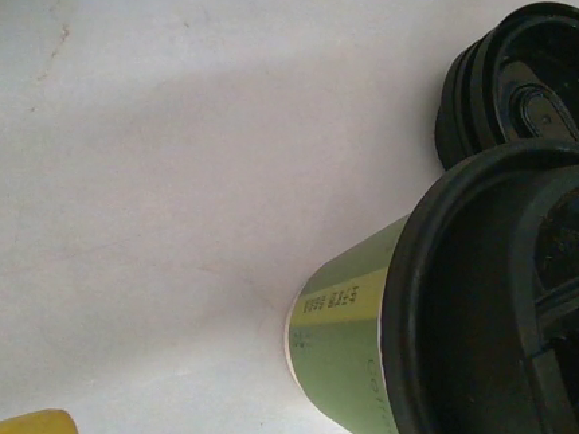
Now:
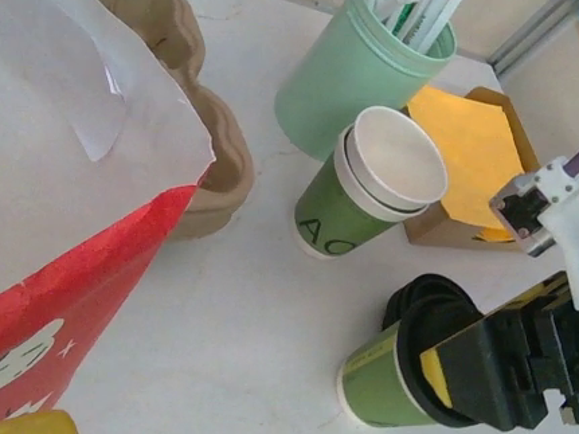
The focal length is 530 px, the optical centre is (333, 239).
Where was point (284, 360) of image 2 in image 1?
[276, 194]
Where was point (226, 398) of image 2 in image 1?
[160, 289]
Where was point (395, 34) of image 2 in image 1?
out of view
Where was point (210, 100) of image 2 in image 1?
out of view
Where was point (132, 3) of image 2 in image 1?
out of view
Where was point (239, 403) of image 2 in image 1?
[191, 295]
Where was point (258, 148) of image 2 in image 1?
out of view
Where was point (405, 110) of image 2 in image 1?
out of view
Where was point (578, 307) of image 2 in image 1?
out of view
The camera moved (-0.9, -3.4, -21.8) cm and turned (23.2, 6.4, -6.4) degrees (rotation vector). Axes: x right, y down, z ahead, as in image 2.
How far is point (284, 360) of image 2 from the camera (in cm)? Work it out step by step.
In image 1: (276, 194)
Lens distortion: small
With the camera's turn undone = (276, 194) rotated by (-23.2, -6.4, 6.4) degrees = (203, 405)
Disparity in x = 203 - 284 = -81 px
Pixels from centre = 203 - 333 = -130 px
Depth = (focal length * move right - pixels from centre * move ahead) / disparity = (530 * (-0.9) - (-130) * (-21.8)) / (-81) = (-477 - 2834) / (-81) = -3311 / (-81) = 40.9 cm
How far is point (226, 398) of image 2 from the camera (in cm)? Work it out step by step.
In image 1: (160, 289)
Lens distortion: small
With the camera's turn undone = (160, 289) rotated by (-23.2, -6.4, 6.4) degrees = (45, 508)
Disparity in x = 45 - 226 = -181 px
Pixels from centre = 45 - 333 = -288 px
Depth = (focal length * move right - pixels from centre * move ahead) / disparity = (530 * (-0.9) - (-288) * (-21.8)) / (-181) = (-477 - 6278.4) / (-181) = -6755.4 / (-181) = 37.3 cm
